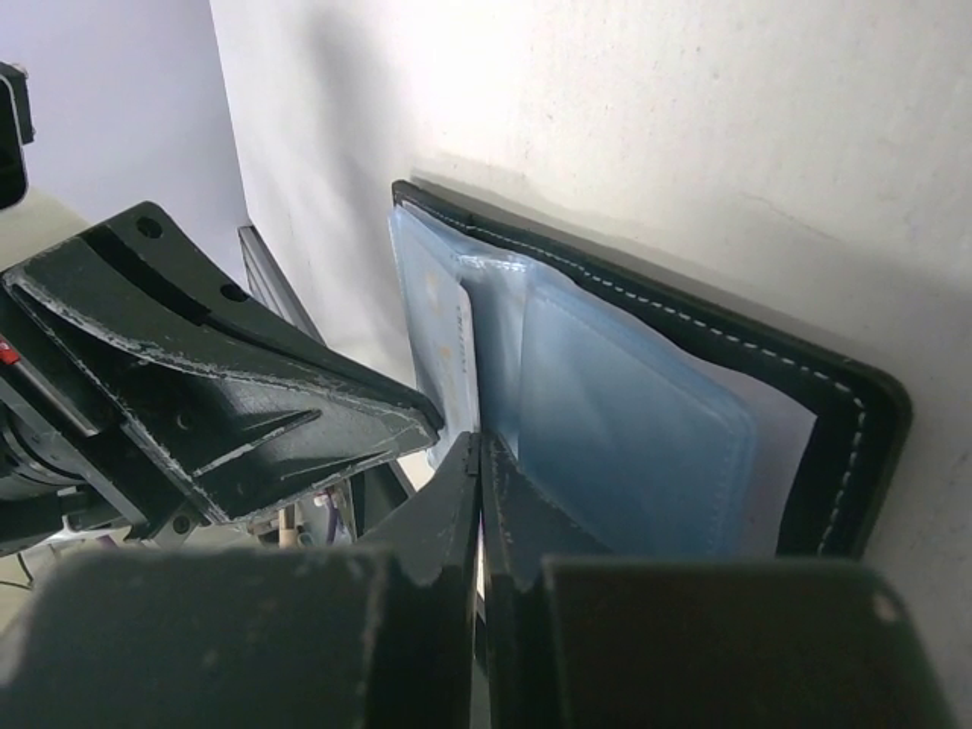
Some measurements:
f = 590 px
Query: Check: the card holder at pixel column 858, row 406 lies to the left of the end effector?
Result: Nope.
